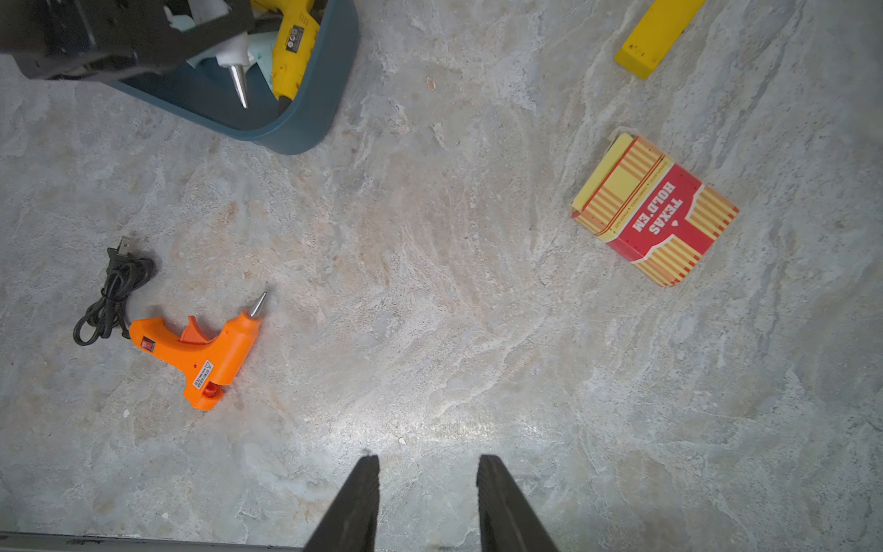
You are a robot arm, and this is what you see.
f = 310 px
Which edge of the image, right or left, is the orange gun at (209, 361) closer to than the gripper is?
Left.
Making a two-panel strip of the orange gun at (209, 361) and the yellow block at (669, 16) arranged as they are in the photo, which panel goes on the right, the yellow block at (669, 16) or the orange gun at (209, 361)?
The yellow block.
